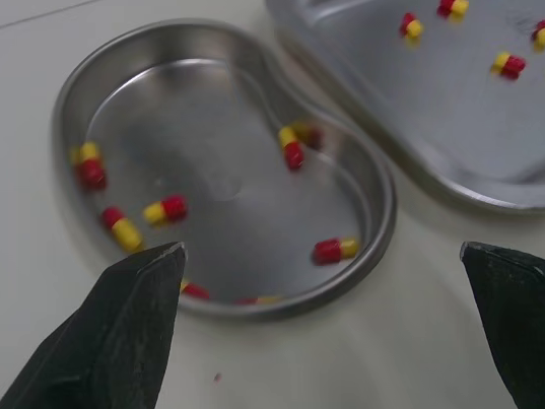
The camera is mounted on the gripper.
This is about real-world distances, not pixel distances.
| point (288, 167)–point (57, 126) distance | 11 cm |
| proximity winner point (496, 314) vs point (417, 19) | point (496, 314) |
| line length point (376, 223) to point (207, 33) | 14 cm |
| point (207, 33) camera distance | 22 cm |
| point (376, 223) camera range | 16 cm |
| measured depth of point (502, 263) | 8 cm |
